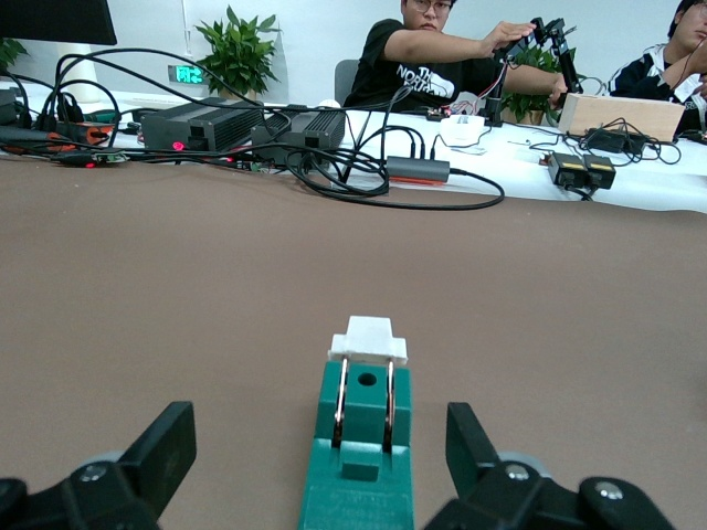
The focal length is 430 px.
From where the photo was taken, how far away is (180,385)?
0.823 feet

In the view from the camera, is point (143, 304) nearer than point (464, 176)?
Yes

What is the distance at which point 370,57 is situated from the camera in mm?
1514

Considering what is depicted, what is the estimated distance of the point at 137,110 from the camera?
883 mm

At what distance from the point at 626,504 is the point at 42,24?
91.7 cm

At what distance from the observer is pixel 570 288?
1.248 ft

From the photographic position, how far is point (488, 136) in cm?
100.6

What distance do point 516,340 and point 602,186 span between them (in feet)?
1.67

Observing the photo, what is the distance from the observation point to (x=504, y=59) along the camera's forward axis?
1.16 meters

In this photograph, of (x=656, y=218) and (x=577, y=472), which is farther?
(x=656, y=218)

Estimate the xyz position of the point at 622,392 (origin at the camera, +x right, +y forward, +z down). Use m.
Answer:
(0.168, 0.269, 0.078)

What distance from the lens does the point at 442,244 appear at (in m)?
0.44

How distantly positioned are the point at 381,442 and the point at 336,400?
0.03m

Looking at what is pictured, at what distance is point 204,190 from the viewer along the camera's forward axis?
0.54m

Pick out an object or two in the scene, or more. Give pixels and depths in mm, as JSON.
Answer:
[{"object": "load switch", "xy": [360, 447], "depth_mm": 181}]

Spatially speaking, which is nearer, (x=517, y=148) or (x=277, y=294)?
(x=277, y=294)

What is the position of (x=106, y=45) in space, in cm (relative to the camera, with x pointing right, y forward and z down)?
(-40.6, 68.8, -36.4)

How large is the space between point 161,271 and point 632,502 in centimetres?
35.5
